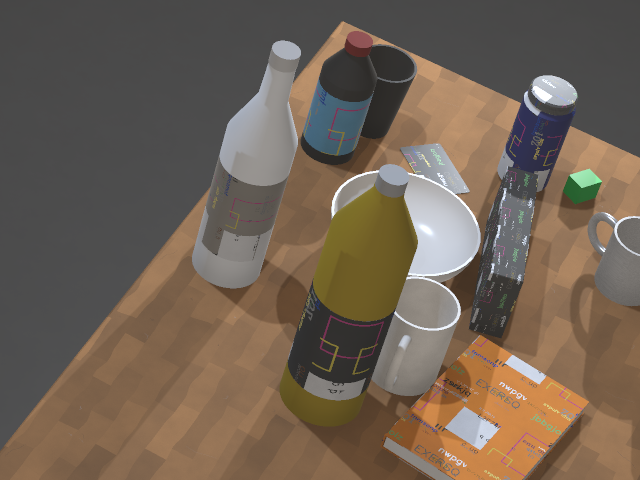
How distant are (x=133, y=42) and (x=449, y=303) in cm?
196.7

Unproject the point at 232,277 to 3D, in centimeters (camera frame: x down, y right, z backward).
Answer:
(4.0, -9.4, -267.9)

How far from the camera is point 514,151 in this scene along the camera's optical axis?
2.888 metres

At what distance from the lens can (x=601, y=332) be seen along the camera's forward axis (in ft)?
9.104

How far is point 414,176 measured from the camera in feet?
9.252

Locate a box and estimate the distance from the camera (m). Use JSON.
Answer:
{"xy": [504, 252], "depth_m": 2.700}

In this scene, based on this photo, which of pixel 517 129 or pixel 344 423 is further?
pixel 517 129

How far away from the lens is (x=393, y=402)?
262.0 cm

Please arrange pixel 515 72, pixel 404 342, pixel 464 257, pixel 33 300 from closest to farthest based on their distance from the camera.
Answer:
pixel 404 342, pixel 464 257, pixel 33 300, pixel 515 72

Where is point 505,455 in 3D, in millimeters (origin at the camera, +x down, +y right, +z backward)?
(222, 191, -2574)

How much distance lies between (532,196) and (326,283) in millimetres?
404

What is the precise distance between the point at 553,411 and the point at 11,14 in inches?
81.64

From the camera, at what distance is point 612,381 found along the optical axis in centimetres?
272.1

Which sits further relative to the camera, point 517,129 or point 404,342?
point 517,129

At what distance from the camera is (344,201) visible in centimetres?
278.9

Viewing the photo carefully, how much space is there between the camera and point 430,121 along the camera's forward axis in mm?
2980

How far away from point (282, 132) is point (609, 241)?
448 millimetres

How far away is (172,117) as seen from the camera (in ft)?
14.293
